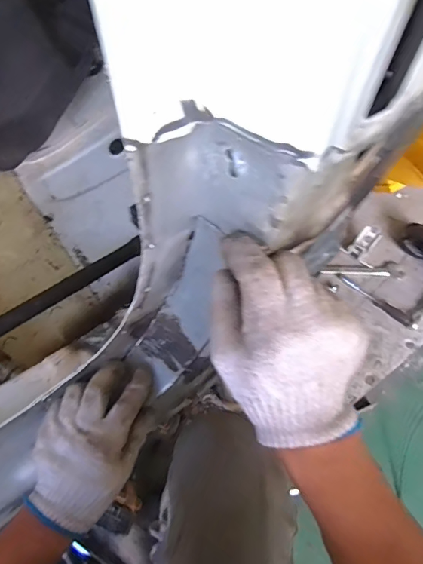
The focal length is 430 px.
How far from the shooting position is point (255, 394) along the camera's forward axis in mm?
288

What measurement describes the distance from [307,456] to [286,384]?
2.25 inches

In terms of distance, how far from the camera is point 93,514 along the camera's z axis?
406 millimetres

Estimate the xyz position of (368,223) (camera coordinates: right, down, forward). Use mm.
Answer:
(429, -166, 1240)

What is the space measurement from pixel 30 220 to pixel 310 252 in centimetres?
51.7

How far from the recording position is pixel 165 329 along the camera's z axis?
439mm

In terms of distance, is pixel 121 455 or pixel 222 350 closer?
pixel 222 350

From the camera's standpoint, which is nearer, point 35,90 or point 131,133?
point 131,133

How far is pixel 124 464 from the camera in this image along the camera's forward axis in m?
0.42

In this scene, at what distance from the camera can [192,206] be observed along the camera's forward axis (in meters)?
0.33

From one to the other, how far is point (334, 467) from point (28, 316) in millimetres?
425

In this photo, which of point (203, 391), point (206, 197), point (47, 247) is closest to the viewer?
point (206, 197)

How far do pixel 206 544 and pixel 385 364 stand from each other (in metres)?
0.73

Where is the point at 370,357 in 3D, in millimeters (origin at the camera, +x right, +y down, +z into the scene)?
(368, 176, 1061)

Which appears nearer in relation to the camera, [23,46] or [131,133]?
[131,133]

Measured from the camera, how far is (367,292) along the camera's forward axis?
1.16 m

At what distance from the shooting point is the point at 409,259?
1.25 metres

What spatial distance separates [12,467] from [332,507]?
0.32m

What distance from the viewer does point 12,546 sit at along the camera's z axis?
375 millimetres

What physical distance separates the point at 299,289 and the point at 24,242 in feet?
1.78

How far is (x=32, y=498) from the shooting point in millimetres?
409

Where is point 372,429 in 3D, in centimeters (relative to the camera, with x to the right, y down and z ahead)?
(52.3, 48.3, 149.6)

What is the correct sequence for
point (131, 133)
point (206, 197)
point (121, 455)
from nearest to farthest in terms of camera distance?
point (131, 133)
point (206, 197)
point (121, 455)
